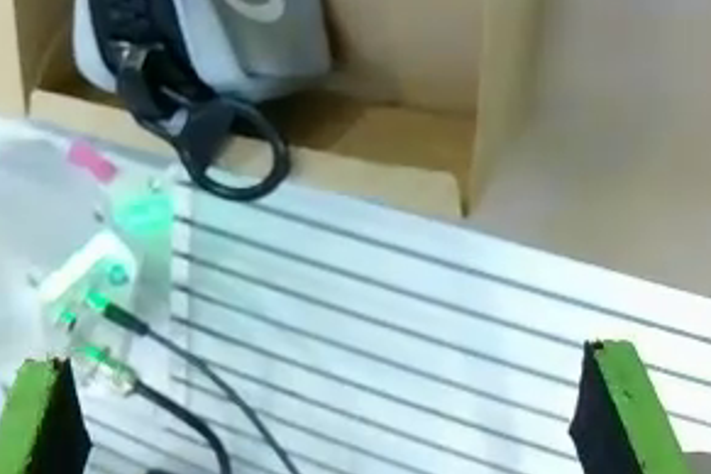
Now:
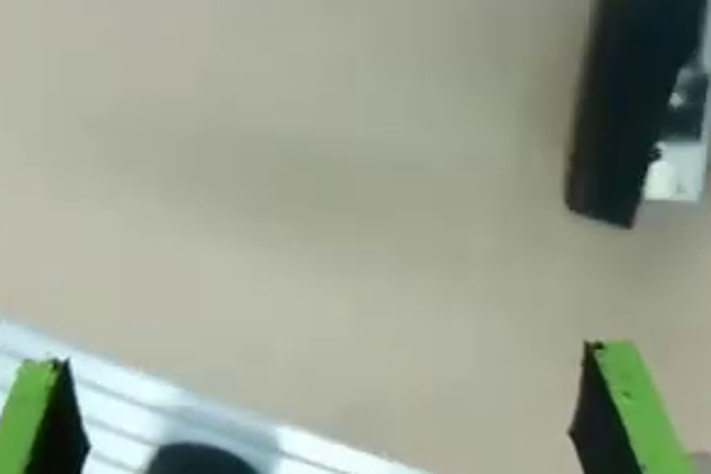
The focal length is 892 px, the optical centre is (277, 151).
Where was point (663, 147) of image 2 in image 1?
out of view
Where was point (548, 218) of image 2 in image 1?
out of view
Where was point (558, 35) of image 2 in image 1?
out of view
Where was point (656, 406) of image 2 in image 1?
on the gripper
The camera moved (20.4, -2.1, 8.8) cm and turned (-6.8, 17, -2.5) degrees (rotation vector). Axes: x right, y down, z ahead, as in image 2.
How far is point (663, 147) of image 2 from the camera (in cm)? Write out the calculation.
Match in image 1: out of view, so can't triangulate
Depth ≈ 19.2 cm
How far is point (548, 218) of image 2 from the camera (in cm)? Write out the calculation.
Match in image 1: out of view, so can't triangulate
Depth ≈ 22.9 cm
